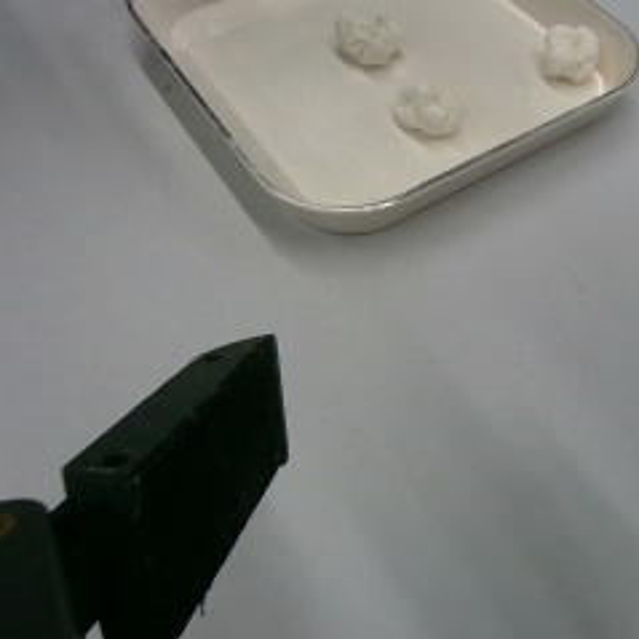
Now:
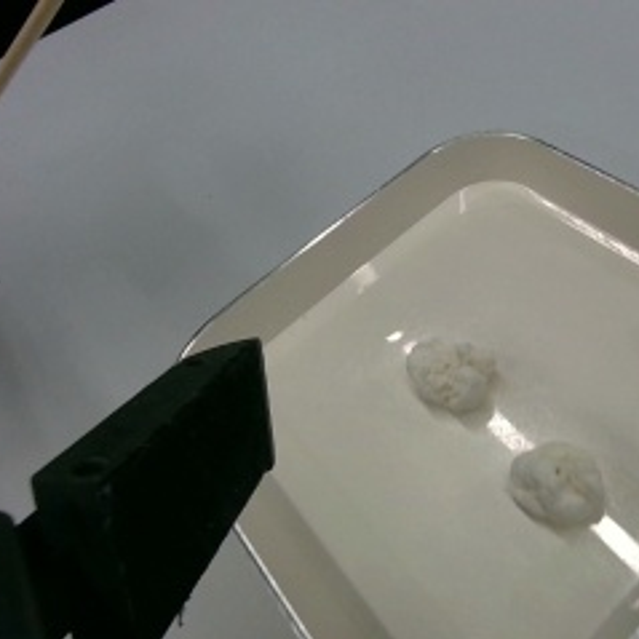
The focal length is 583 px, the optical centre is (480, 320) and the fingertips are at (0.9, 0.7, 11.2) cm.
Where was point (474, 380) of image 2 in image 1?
[386, 39]
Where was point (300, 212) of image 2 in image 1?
out of view
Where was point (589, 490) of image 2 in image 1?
[451, 110]
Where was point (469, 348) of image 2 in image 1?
[387, 17]
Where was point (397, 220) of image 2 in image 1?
out of view
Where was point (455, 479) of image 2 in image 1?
[354, 105]
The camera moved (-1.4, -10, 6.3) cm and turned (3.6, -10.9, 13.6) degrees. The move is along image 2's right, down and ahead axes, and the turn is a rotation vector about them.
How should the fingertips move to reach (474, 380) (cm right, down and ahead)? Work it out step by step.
In image 1: (386, 39)
Lens distortion: small
Without the rotation = (386, 39) rotated by (-3.6, 10.9, -13.6) degrees = (442, 104)
Disparity in y = 104 - 380 = -276 px
Pixels from centre = 104 - 320 = -216 px
Depth = (focal length × move down - pixels from centre × move ahead) / disparity = (583 × (-10) - (-216) × 6.3) / (-276) = (-5830 - (-1360.8)) / (-276) = -4469.2 / (-276) = 16.2 cm
Right of the camera = (x - centre x) × depth / focal length = (474 - 480) × 16.2 / 583 = -0.2 cm
Down from the camera = (y - centre y) × depth / focal length = (380 - 320) × 16.2 / 583 = 1.7 cm
Offset = (right, down, depth) - fingertips = (-0.2, 1.7, 16.2) - (0.9, 0.7, 11.2) = (-1.1, 1.0, 5.0) cm
Between the fingers? no
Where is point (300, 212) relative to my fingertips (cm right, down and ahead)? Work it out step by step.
In image 1: out of view, so can't triangulate
Depth ≈ 23.6 cm
Right of the camera = (x - centre x) × depth / focal length = (300 - 480) × 23.6 / 583 = -7.3 cm
Down from the camera = (y - centre y) × depth / focal length = (212 - 320) × 23.6 / 583 = -4.4 cm
Offset = (right, down, depth) - fingertips = (-7.3, -4.4, 23.6) - (0.9, 0.7, 11.2) = (-8.2, -5.1, 12.4) cm
Between the fingers? no
